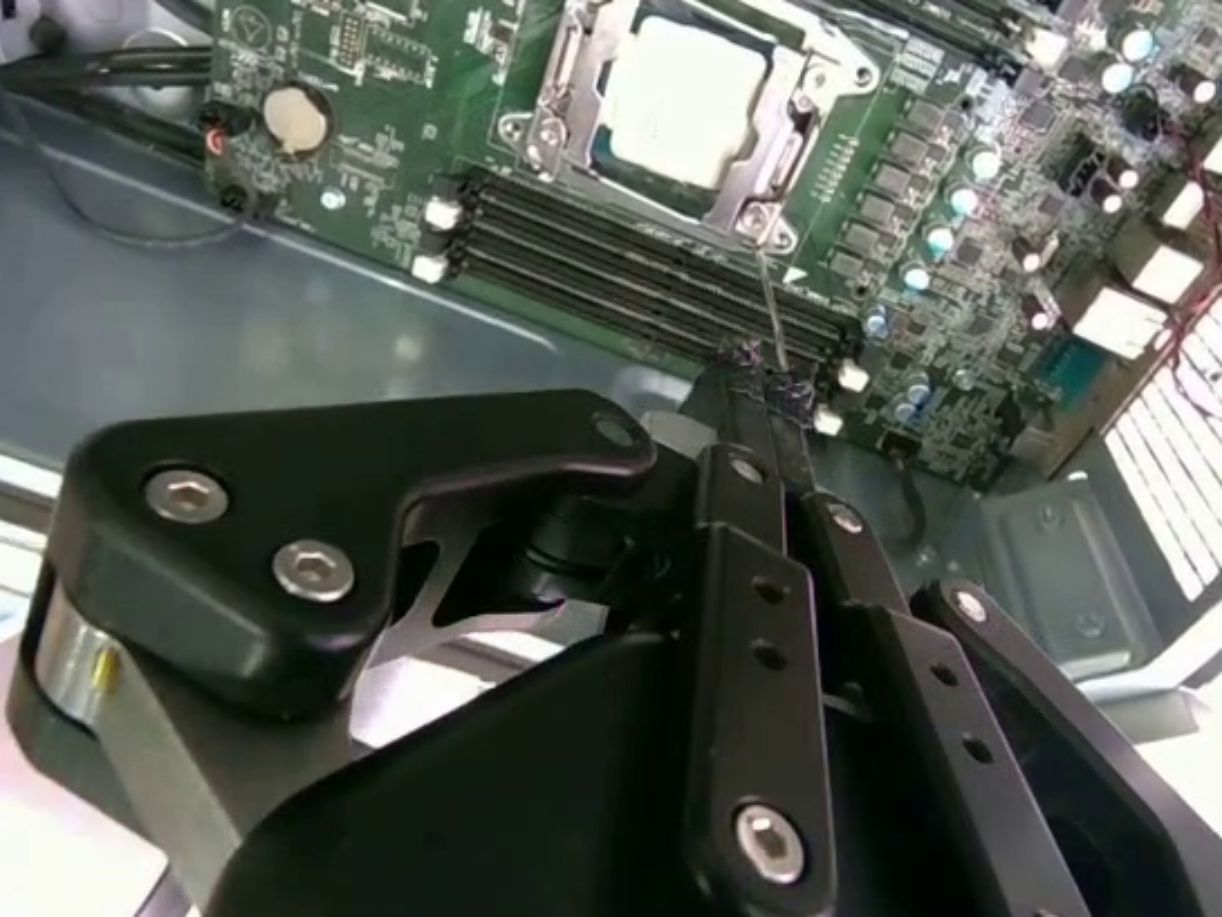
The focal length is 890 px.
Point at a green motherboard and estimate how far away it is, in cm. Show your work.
Location: (608, 135)
Edge pixels: (252, 209), (1153, 209)
Apparent size = 1153 - 252 = 901 px
Actual size ≈ 29.8 cm
Distance = focal length * actual size / apparent size = 890 * 29.8 / 901 = 29.4 cm
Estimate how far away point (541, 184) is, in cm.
29.1
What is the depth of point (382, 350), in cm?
28.1
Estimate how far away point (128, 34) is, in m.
0.29
